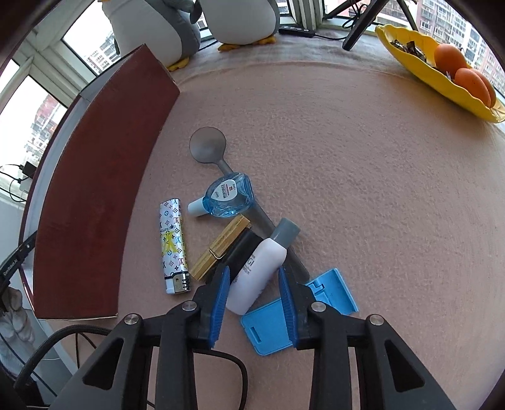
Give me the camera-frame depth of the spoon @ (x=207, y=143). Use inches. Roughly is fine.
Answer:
about 7 in
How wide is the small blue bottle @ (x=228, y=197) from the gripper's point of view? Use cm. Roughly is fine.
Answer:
about 3 cm
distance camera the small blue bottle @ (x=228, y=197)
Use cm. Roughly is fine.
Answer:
about 14 cm
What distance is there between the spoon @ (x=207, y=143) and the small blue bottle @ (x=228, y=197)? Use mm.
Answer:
about 69 mm
